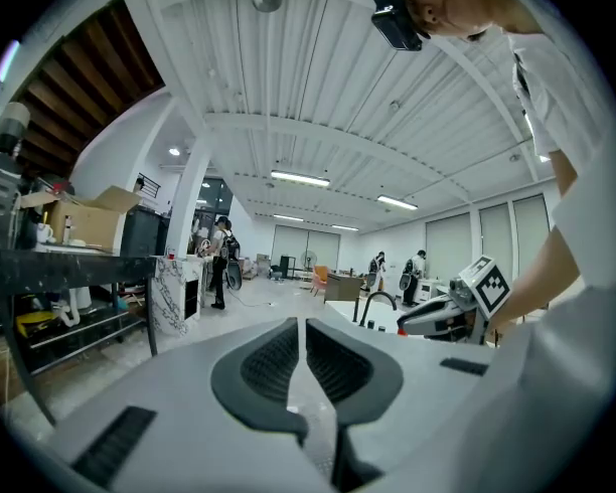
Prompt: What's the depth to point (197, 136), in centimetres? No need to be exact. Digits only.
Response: 177

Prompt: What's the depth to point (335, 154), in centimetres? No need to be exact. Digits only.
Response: 261

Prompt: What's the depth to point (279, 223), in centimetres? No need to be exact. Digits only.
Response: 619

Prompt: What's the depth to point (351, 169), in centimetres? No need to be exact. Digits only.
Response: 304

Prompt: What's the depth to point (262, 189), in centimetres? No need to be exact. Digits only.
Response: 435

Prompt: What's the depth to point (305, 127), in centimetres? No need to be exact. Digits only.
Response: 190

